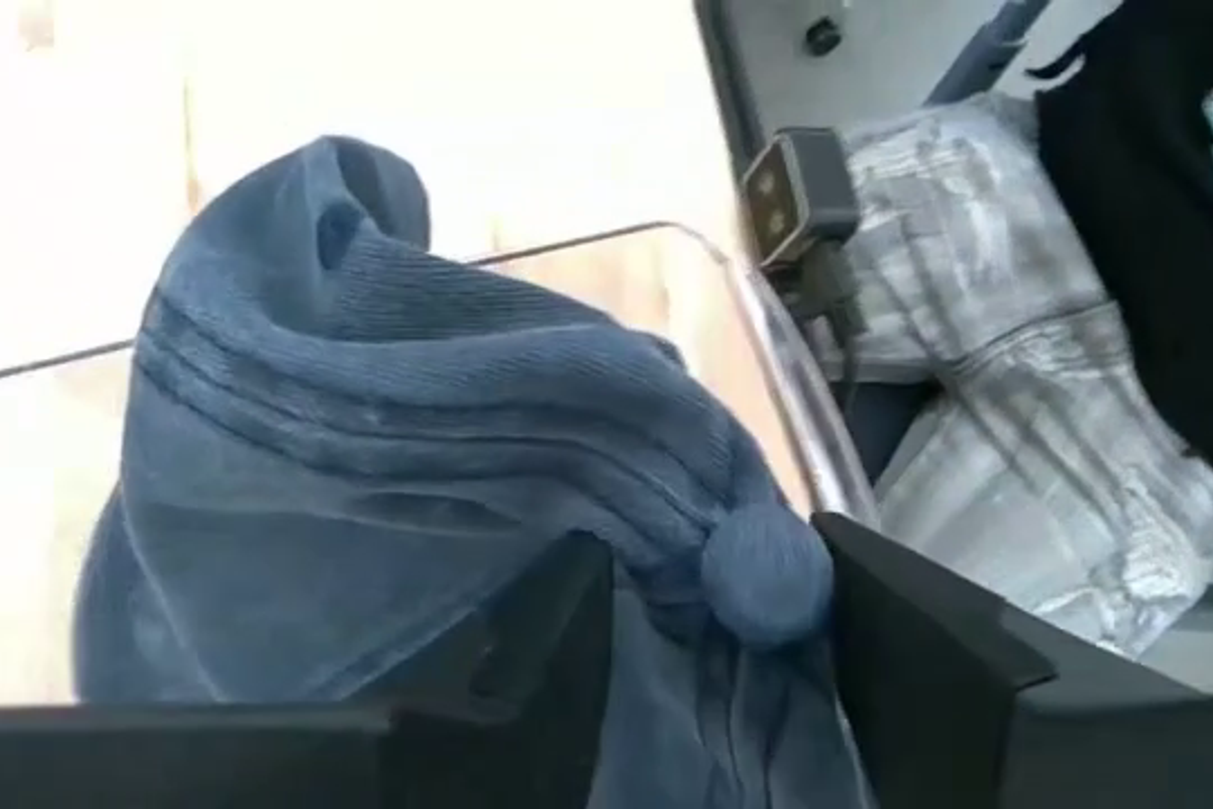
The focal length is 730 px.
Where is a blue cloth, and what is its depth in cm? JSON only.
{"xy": [400, 416], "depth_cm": 11.5}
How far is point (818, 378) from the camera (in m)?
0.316
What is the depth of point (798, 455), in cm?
30.7
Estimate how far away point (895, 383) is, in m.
0.568
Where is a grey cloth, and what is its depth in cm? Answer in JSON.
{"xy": [1045, 491], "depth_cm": 51.7}
